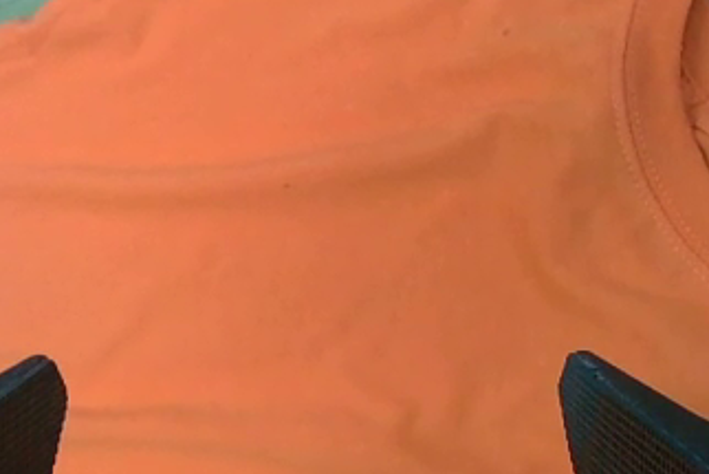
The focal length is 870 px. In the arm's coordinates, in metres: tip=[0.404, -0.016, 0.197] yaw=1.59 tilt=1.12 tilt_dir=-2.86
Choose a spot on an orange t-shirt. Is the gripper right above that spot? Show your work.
Orange t-shirt: at (406, 122)
Spot straight below the gripper: (562, 394)
Gap right in the image ≈ -0.056 m
Gap up in the image ≈ 0.109 m
Image right, in the arm's axes = (cos(yaw), sin(yaw)) = (cos(1.59), sin(1.59)) = (-0.019, 1.000)
Image up, in the arm's axes = (-sin(yaw), cos(yaw)) = (-1.000, -0.019)
Move = gap right * image right + gap up * image up = -0.056 * (-0.019, 1.000) + 0.109 * (-1.000, -0.019) = (-0.108, -0.058) m
New position = tip + move = (0.404, -0.016) + (-0.108, -0.058) = (0.296, -0.074) m
Distance to move = sqrt((-0.108)^2 + (-0.058)^2) = 0.123 m
Lined up (within 0.02 m)? 0.123 >= 0.02, so no
